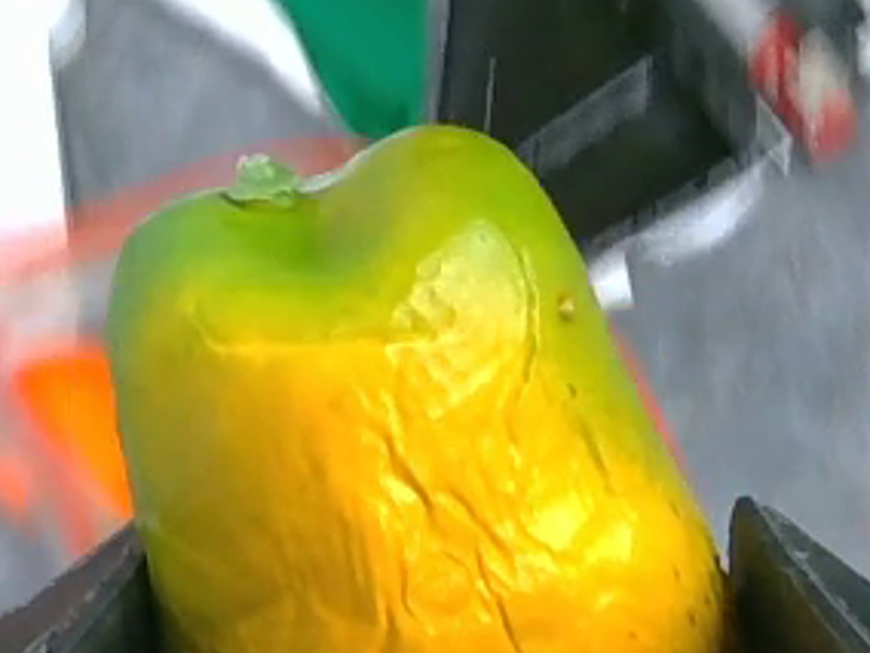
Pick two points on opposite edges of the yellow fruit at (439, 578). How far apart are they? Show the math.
Actual size ≈ 5.5 cm
Edges: (162, 651), (696, 512)
Apparent size = sqrt((696 - 162)^2 + (651 - 512)^2) = 552 px
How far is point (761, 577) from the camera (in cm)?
12.8
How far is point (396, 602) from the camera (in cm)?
10.6
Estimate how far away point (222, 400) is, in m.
0.11
